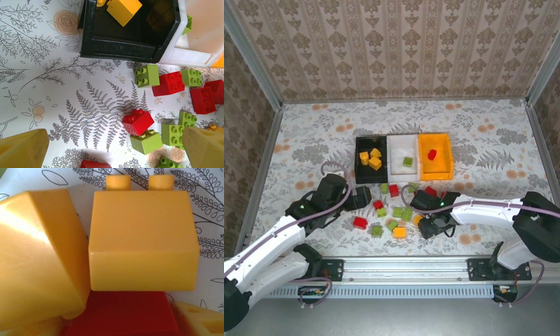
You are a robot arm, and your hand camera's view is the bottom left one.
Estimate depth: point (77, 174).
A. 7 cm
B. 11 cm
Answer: A
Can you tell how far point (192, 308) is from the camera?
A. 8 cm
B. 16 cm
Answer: A
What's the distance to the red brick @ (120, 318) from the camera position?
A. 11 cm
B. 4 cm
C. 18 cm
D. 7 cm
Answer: D
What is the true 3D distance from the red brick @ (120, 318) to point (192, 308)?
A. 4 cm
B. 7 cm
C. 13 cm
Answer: A
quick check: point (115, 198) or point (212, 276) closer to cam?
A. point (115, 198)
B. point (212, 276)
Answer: A
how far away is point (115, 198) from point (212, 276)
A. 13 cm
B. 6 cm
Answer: B
